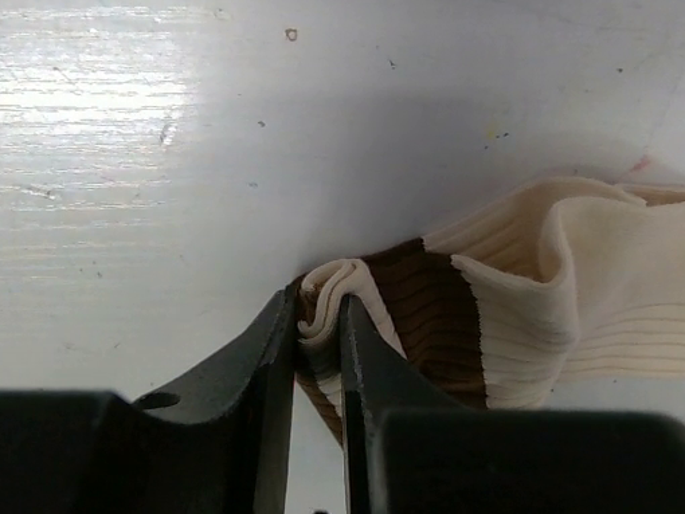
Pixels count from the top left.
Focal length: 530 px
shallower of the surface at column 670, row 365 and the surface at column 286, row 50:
the surface at column 286, row 50
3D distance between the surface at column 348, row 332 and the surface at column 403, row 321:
6 cm
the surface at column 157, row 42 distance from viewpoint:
12 cm
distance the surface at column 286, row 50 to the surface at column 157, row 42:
3 cm
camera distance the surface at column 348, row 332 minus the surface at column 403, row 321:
-5 cm
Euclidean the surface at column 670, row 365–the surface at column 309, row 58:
17 cm
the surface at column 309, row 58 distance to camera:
12 cm
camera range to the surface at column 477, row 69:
13 cm
